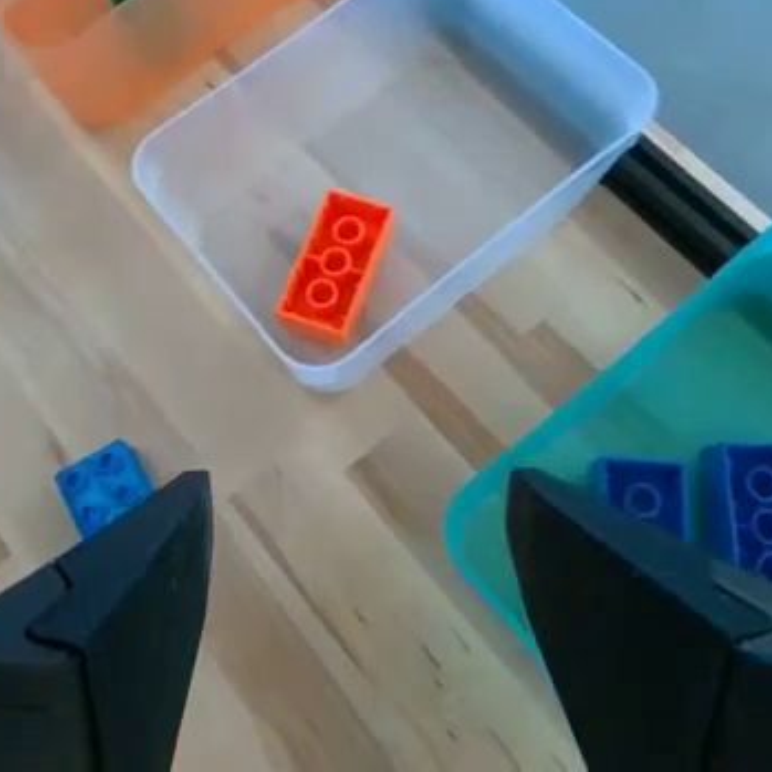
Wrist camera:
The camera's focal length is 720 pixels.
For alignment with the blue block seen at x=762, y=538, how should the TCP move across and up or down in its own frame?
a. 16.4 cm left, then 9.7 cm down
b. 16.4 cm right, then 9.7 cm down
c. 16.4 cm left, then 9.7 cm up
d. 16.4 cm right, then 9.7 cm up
b.
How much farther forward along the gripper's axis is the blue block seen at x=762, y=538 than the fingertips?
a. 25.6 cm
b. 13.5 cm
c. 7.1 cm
b.
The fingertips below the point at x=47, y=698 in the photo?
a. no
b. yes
a.
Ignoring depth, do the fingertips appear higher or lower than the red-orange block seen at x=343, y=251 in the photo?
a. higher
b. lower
b.
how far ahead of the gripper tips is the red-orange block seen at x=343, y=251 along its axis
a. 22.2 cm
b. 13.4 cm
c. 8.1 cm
a.
